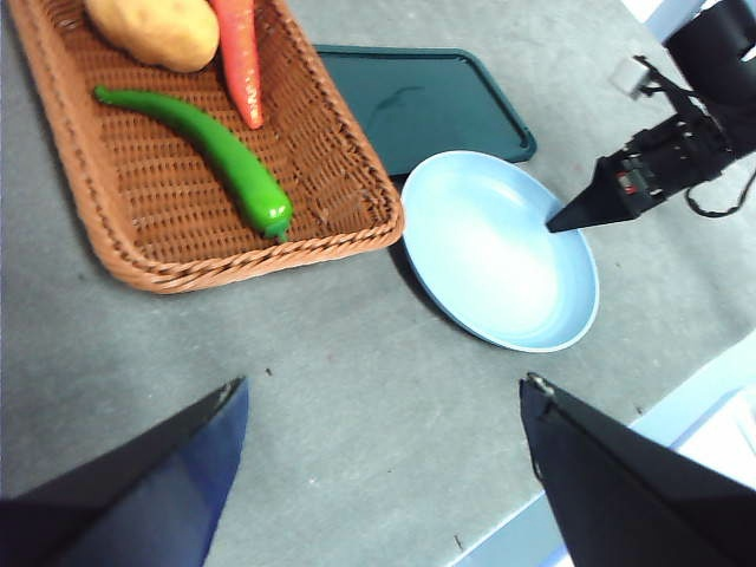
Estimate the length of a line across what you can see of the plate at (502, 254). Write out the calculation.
Physical size ≈ 20.0 cm
Edges: (428, 158), (565, 348)
Size in the image = sqrt((565 - 428)^2 + (348 - 158)^2) = 234 px
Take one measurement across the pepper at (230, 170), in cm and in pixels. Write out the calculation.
Physical size ≈ 14.6 cm
Edges: (133, 90), (291, 220)
Size in the image = sqrt((291 - 133)^2 + (220 - 90)^2) = 205 px
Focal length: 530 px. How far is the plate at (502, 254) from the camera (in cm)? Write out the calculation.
Depth = focal length * physical size / size in the image = 530 * 20.0 / 234 = 45.3 cm
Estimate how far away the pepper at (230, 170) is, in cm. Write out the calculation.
Depth = focal length * physical size / size in the image = 530 * 14.6 / 205 = 37.7 cm
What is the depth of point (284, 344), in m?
0.352
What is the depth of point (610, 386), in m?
0.461
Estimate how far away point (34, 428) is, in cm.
27.2
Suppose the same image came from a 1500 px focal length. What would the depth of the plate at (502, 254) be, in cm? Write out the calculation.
Depth = focal length * physical size / size in the image = 1500 * 20.0 / 234 = 128.2 cm
